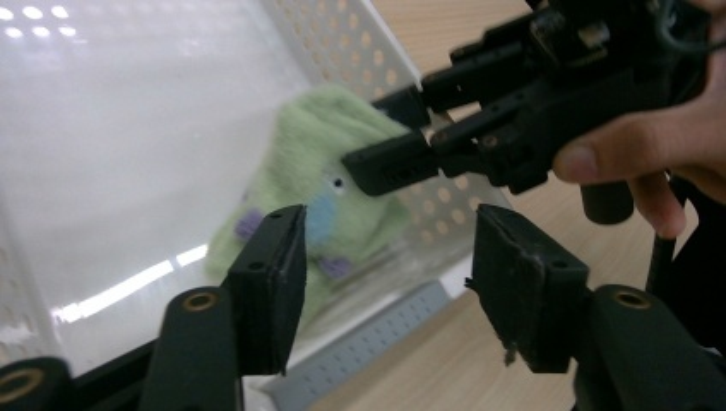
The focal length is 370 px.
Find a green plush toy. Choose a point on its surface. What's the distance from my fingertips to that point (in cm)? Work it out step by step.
Where the fingertips would meet: at (394, 230), depth: about 11.4 cm
Green plush toy: at (329, 124), depth: about 17.0 cm
Ahead = object depth - fingertip depth = 17.0 - 11.4 = 5.6 cm
Right of the fingertips: about -2.5 cm
Down from the fingertips: about -4.5 cm
Distance = sqrt(ahead^2 + right^2 + down^2) = sqrt(5.6^2 + (-2.5)^2 + (-4.5)^2) = 7.6 cm
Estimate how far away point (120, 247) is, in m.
0.184
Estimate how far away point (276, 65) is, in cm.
28.0
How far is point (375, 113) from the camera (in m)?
0.178
